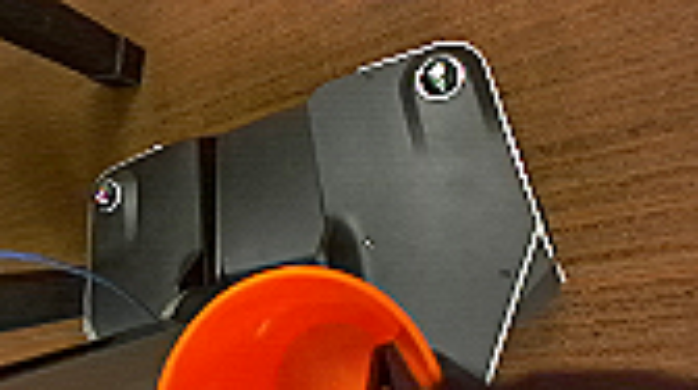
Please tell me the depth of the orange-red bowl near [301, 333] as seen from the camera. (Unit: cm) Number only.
16.1

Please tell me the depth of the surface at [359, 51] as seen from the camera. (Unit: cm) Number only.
62.1

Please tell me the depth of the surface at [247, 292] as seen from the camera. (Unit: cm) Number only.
13.2

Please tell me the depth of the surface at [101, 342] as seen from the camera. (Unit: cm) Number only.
29.9

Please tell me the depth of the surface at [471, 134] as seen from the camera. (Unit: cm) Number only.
42.5

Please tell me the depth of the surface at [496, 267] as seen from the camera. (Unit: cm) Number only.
38.5

